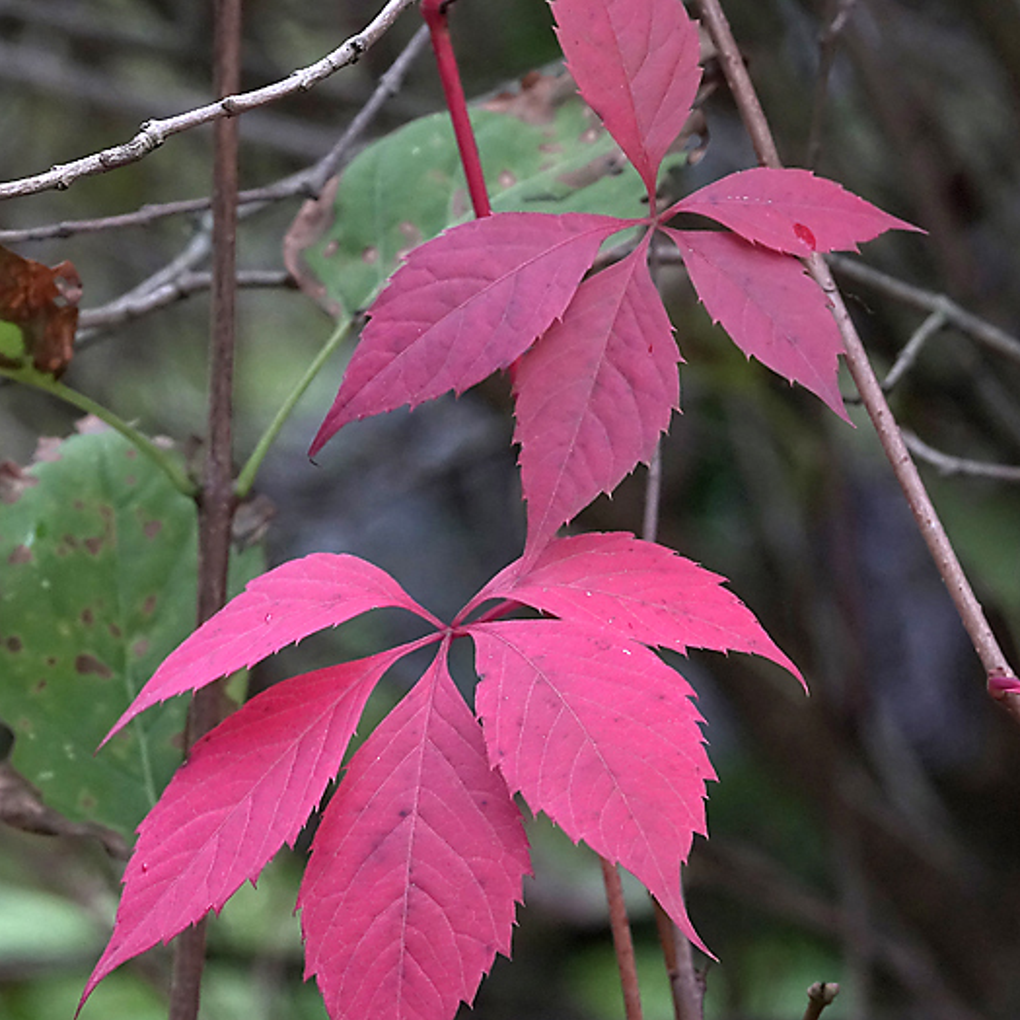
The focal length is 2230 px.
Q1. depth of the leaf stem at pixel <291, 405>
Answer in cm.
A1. 46.6

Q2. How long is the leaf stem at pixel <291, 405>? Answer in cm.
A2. 4.5

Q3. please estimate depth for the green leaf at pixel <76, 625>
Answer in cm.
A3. 48.7

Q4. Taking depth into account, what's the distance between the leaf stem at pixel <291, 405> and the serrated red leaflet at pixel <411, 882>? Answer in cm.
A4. 12.8

